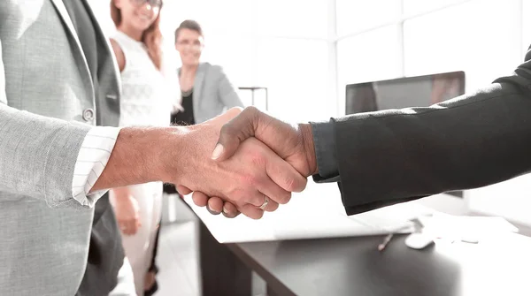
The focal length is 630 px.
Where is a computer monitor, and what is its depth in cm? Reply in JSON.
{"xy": [404, 94], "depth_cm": 252.4}
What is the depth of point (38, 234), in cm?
178.2
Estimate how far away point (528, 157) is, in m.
1.837
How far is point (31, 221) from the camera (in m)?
1.772
